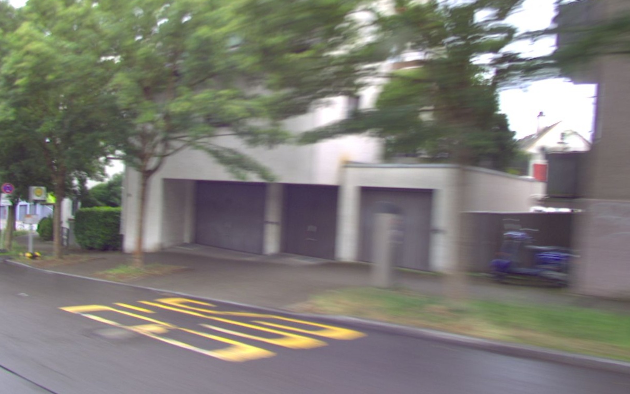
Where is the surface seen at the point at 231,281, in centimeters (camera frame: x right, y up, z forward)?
(-206, -202, 1261)

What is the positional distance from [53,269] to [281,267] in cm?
731

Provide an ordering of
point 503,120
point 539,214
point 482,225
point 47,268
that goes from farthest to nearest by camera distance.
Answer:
point 47,268 → point 482,225 → point 539,214 → point 503,120

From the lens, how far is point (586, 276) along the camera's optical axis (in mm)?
9897

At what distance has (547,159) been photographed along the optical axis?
37.6 feet

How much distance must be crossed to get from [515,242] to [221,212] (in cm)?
1083

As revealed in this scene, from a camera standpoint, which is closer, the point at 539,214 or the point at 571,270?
the point at 571,270

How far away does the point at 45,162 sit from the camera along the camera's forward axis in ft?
64.9

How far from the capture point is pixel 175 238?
64.1ft

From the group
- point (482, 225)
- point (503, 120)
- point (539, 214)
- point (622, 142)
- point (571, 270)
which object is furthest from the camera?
point (482, 225)

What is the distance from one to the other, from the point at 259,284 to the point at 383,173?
4.68 m

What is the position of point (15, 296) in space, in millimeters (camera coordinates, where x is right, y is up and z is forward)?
(-6034, -1950, 10014)

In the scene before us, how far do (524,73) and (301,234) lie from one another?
33.1 ft

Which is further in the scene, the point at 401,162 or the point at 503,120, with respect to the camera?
the point at 401,162

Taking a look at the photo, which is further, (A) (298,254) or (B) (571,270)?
(A) (298,254)

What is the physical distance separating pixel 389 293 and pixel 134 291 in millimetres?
5800

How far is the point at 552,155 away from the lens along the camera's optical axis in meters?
11.4

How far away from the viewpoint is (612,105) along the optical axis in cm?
979

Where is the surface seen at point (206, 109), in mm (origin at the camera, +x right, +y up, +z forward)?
(-2355, 1839, 11119)

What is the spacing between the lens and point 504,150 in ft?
53.3

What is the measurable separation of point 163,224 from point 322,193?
6722mm

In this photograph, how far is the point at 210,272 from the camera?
1412 cm

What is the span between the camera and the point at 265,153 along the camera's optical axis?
15.5 m
